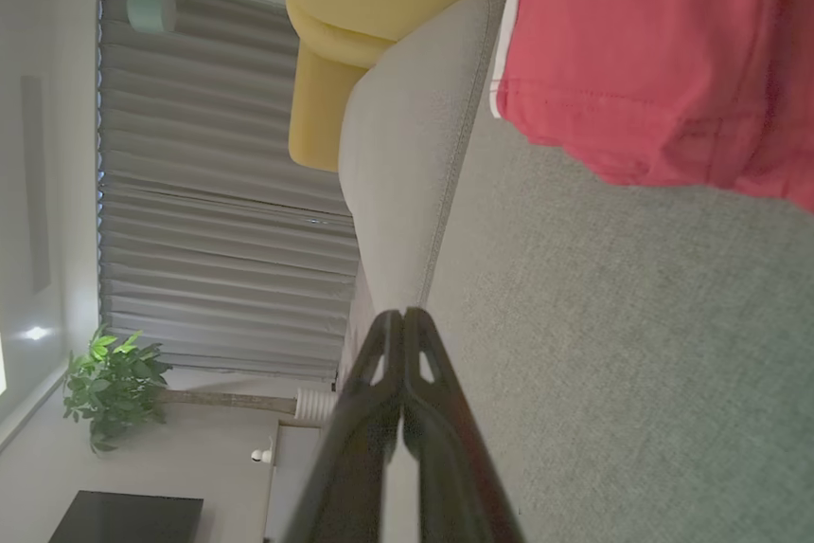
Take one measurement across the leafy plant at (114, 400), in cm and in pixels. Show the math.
Actual size ~ 72.3 cm
Opposite edges: (109, 450), (121, 343)
Size in pixels = sqrt((121 - 109)**2 + (450 - 343)**2) = 108 px
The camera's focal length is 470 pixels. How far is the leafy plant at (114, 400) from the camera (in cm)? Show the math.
Distance from the camera = focal length * actual size / size in pixels = 470 * 72.3 / 108 = 314.6 cm
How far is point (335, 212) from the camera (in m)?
3.807
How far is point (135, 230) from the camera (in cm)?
368.2
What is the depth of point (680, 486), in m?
0.138
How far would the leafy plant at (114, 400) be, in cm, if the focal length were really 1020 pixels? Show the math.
Distance from the camera = focal length * actual size / size in pixels = 1020 * 72.3 / 108 = 682.8 cm
